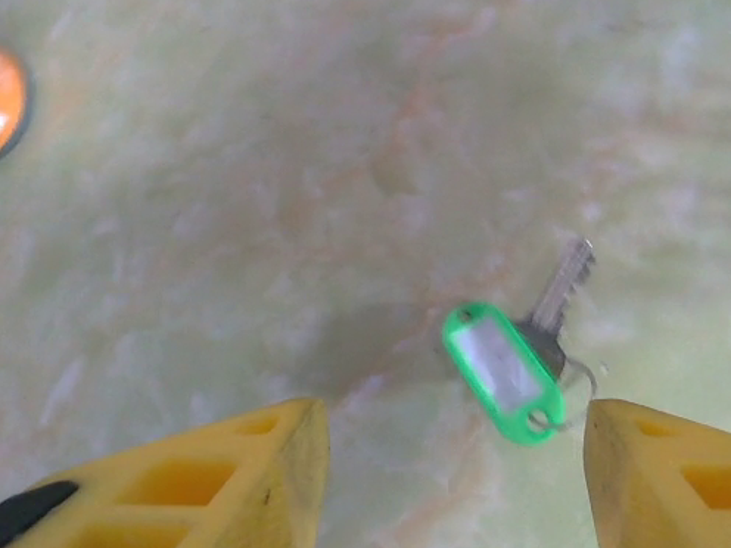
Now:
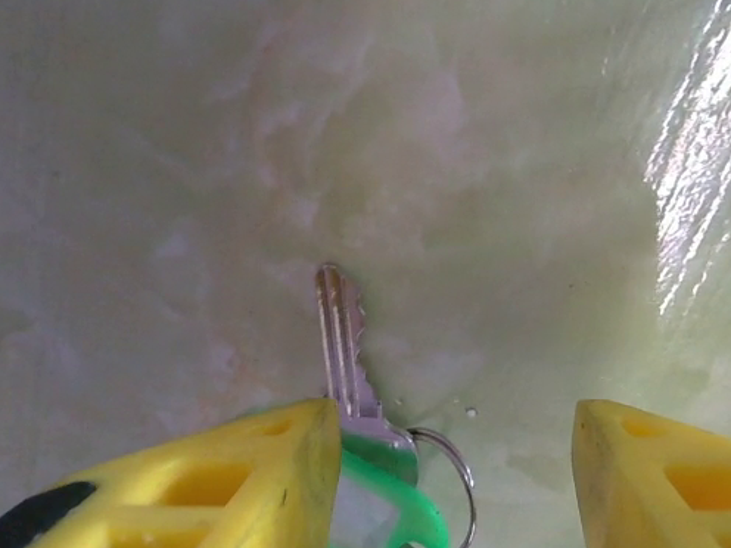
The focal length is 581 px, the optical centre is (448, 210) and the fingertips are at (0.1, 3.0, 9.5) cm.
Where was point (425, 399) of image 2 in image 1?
[584, 345]
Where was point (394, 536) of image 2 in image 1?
[530, 405]
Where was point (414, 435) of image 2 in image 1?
[568, 360]
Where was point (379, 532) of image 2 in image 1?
[520, 401]
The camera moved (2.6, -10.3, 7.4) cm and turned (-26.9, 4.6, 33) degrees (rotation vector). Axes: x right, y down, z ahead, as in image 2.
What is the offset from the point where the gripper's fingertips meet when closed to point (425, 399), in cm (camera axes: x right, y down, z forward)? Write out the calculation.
Same point in image 1: (584, 345)
Lens distortion: small
With the camera's turn undone = (584, 345) rotated by (26.9, -4.6, -33) degrees = (514, -3)
Shift in y = -3 − 399 = -402 px
Pixels from centre = -3 − 210 = -213 px
Depth = (focal length × move down − pixels from centre × move ahead) ÷ shift = (581 × (-10.3) − (-213) × 7.4) ÷ (-402) = (-5984.3 − (-1576.2)) ÷ (-402) = -4408.1 ÷ (-402) = 11.0 cm
Right of the camera = (x − centre x) × depth ÷ focal length = (425 − 448) × 11.0 ÷ 581 = -0.4 cm
Down from the camera = (y − centre y) × depth ÷ focal length = (399 − 210) × 11.0 ÷ 581 = 3.6 cm
From the fingertips = (right, down, depth) − fingertips = (-0.4, 3.6, 11.0) − (0.1, 3.0, 9.5) = (-0.5, 0.6, 1.5) cm
If I closed now, would that point be between the fingertips? maybe
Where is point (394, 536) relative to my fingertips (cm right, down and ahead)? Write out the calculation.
Same point in image 1: (530, 405)
Lens distortion: small
With the camera's turn undone = (530, 405) rotated by (26.9, -4.6, -33) degrees = (496, 78)
Shift in y = 78 − 536 = -458 px
Pixels from centre = 78 − 210 = -132 px
Depth = (focal length × move down − pixels from centre × move ahead) ÷ shift = (581 × (-10.3) − (-132) × 7.4) ÷ (-458) = (-5984.3 − (-976.8)) ÷ (-458) = -5007.5 ÷ (-458) = 10.9 cm
Right of the camera = (x − centre x) × depth ÷ focal length = (394 − 448) × 10.9 ÷ 581 = -1.0 cm
Down from the camera = (y − centre y) × depth ÷ focal length = (536 − 210) × 10.9 ÷ 581 = 6.1 cm
From the fingertips = (right, down, depth) − fingertips = (-1.0, 6.1, 10.9) − (0.1, 3.0, 9.5) = (-1.1, 3.1, 1.4) cm
If I closed now, would that point be between the fingertips? no
